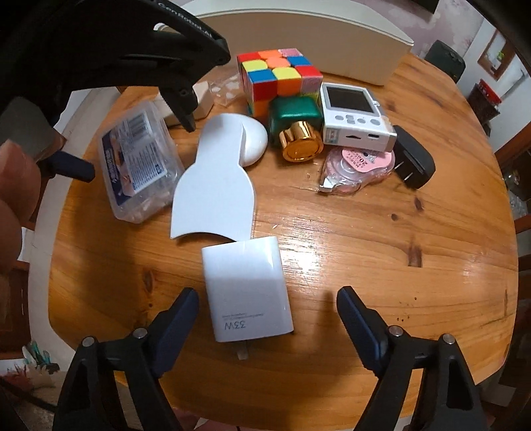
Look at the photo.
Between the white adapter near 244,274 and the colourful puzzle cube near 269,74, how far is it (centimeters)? 13.4 centimeters
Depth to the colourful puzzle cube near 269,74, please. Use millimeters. 111 millimeters
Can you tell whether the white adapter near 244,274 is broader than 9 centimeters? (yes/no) no
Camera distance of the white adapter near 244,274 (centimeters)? 10.6 centimeters
